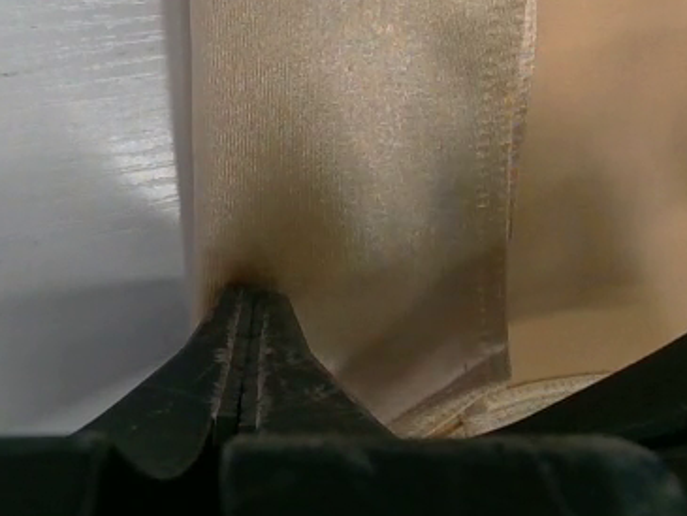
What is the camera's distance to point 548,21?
16.7cm

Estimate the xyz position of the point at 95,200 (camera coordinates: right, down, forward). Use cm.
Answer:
(-4.4, -1.0, 12.7)

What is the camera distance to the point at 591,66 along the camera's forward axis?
0.585ft

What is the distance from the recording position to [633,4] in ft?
0.587

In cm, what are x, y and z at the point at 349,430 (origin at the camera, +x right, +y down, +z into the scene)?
(0.0, 1.8, 7.9)

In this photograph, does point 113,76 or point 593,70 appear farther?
point 593,70

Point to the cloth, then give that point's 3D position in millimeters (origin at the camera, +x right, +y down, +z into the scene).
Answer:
[354,44], at (2, -41, 141)

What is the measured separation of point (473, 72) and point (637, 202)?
0.240ft

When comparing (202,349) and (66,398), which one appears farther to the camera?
(66,398)

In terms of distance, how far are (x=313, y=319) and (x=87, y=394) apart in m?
0.049

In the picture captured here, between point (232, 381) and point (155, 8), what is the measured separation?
0.065 metres

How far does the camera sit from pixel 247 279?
5.78 inches

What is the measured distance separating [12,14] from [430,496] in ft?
0.345

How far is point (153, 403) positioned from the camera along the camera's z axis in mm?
87

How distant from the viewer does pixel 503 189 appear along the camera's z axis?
0.581 feet

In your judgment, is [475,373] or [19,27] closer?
[19,27]

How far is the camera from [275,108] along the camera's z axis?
0.136 meters

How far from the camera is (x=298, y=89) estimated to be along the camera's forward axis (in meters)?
0.137
